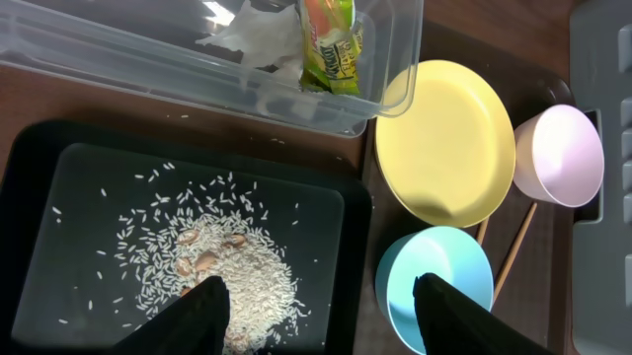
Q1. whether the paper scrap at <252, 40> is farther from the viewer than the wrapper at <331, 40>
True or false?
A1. true

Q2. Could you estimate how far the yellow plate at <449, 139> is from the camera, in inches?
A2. 14.5

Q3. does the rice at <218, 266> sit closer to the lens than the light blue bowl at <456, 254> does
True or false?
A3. true

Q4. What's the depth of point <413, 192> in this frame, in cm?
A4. 34.6

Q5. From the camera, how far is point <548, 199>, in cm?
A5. 36.3

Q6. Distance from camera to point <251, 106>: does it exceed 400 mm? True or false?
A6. false

